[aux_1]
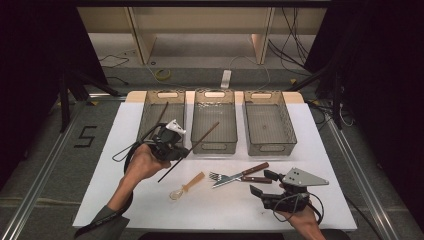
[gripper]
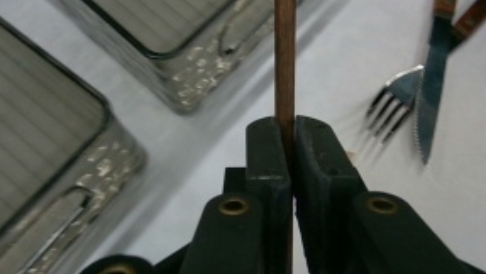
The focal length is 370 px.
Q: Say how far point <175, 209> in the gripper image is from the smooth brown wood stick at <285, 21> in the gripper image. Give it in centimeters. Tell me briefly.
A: About 15.1cm.
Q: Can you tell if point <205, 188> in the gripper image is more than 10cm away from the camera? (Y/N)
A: Y
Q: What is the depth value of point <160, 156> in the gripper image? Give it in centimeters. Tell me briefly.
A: 21.9cm or so.
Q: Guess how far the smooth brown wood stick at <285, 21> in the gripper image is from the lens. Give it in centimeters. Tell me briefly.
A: The depth is 8.6cm.
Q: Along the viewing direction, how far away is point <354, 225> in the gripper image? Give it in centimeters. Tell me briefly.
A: The depth is 6.7cm.
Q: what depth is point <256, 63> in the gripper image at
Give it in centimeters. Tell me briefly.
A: 23.6cm, roughly.
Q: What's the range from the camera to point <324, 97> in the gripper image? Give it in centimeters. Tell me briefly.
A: Estimated at 23.1cm.
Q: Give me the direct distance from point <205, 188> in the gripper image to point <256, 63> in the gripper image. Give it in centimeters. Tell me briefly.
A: Around 8.6cm, point to point.
